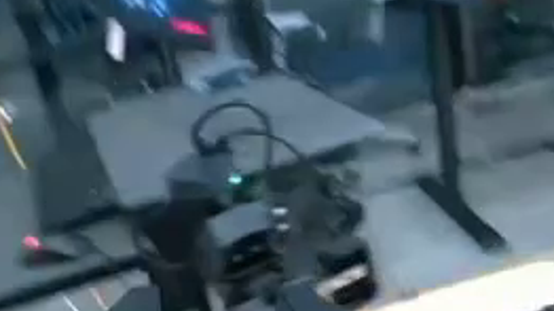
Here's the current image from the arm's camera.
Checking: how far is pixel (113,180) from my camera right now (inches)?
About 49.6 inches.
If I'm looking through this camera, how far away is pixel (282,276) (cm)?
Pixel (282,276) sits about 55.9 centimeters away.
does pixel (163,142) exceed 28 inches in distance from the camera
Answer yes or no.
yes
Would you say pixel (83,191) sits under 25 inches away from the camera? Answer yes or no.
no
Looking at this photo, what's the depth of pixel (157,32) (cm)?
Pixel (157,32) sits about 122.5 centimeters away.
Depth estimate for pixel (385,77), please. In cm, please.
Roughly 376.8 centimeters.
